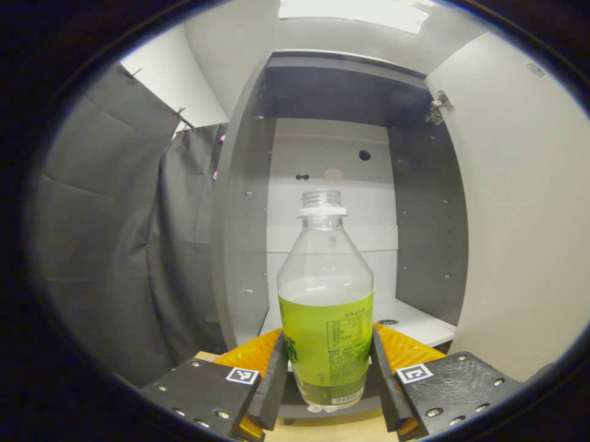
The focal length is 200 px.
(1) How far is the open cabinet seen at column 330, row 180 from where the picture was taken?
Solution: From the lens, the open cabinet seen at column 330, row 180 is about 21.7 inches away.
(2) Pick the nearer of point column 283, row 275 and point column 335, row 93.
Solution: Depth-wise, of point column 283, row 275 and point column 335, row 93, the nearer is point column 283, row 275.
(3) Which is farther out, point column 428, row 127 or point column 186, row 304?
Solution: In this photo, of point column 428, row 127 and point column 186, row 304, the more distant one is point column 186, row 304.
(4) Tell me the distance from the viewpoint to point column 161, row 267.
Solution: The depth of point column 161, row 267 is 31.9 inches.
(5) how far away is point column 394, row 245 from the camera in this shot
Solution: The estimated depth of point column 394, row 245 from the camera is 20.3 inches.
